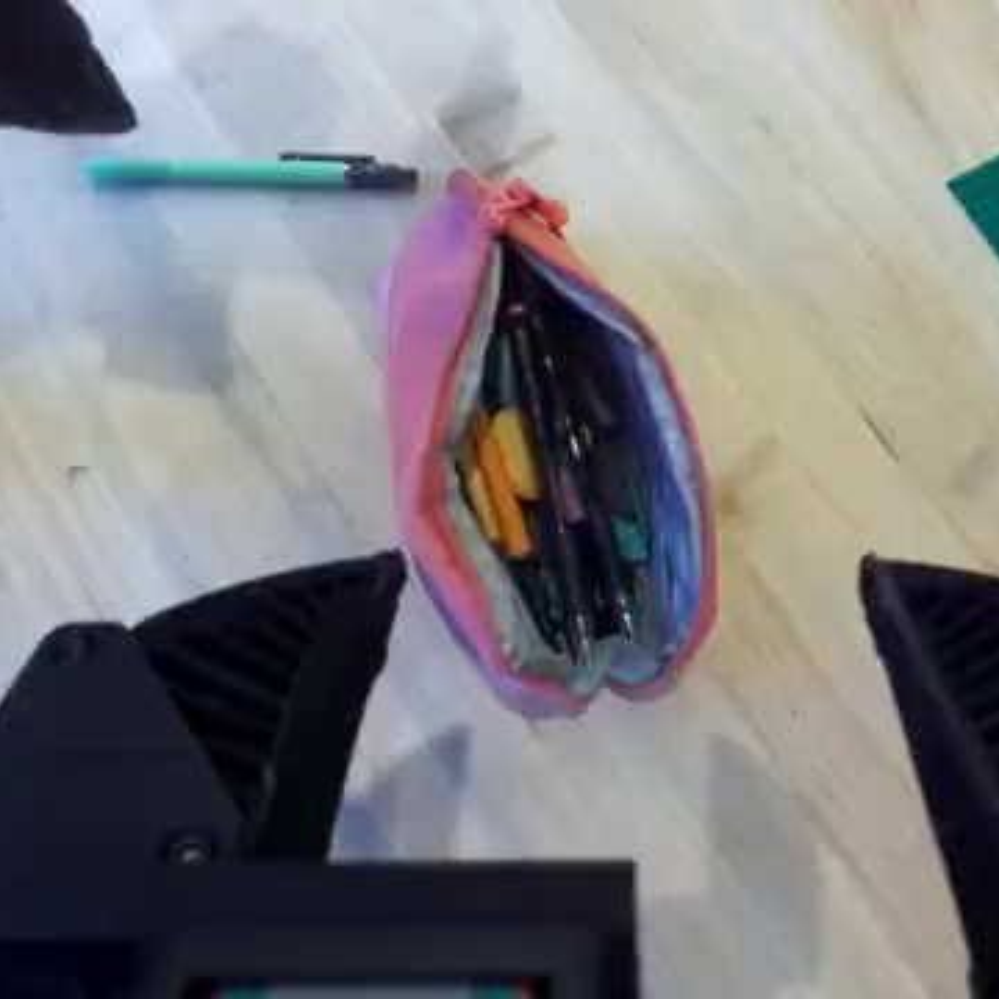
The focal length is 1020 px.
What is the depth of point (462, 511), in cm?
36.7
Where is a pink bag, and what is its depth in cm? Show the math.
Location: (548, 459)
Edge pixels: (499, 178), (586, 703)
Apparent size = sqrt((586 - 499)^2 + (703 - 178)^2) = 532 px
Real size: about 20.5 cm
Distance from the camera = focal length * real size / apparent size = 1020 * 20.5 / 532 = 39.3 cm
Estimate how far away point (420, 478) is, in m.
0.365
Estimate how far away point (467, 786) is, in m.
0.410
